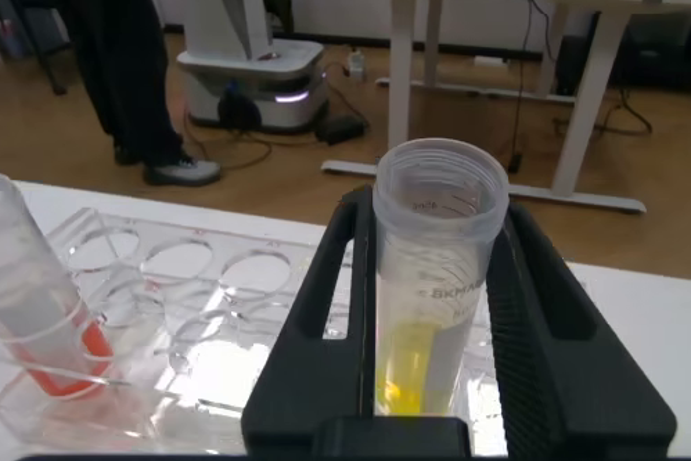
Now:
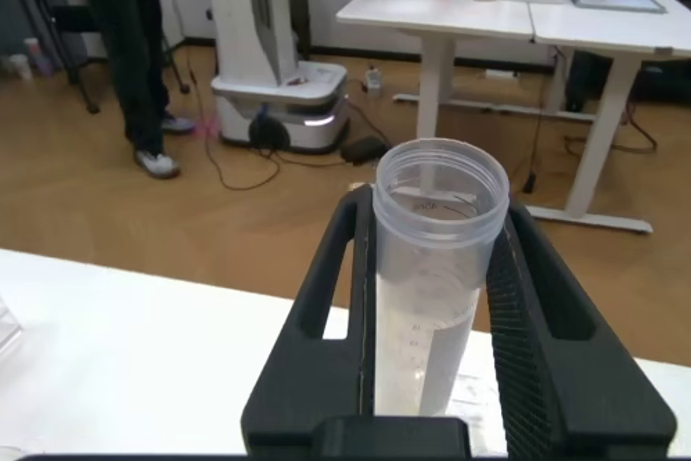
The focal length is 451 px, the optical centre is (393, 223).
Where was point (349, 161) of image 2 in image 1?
[324, 140]
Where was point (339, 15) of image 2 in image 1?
out of view
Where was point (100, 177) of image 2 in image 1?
[56, 156]
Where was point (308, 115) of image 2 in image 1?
[280, 92]
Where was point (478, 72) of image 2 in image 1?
[466, 59]
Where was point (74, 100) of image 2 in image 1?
[41, 82]
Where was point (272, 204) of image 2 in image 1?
[236, 182]
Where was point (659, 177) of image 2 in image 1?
[654, 159]
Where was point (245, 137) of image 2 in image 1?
[215, 117]
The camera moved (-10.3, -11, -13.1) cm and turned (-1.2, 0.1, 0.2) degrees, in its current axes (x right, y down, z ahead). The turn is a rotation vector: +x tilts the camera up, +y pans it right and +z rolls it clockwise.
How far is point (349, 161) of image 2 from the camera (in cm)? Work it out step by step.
Same point in image 1: (324, 140)
Lens distortion: small
With the camera's turn undone = (324, 140) rotated by (1.2, -0.1, -0.2) degrees = (323, 130)
Parallax in y = 130 - 161 = -31 px
Pixels from centre = 130 - 223 = -93 px
Depth = (focal length * move down - pixels from centre * move ahead) / parallax = (451 * (-11) - (-93) * (-13.1)) / (-31) = (-4961 - 1218.3) / (-31) = -6179.3 / (-31) = 199.3 cm
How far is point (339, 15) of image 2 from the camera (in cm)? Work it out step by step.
Same point in image 1: out of view, so can't triangulate
Estimated depth: about 135.0 cm
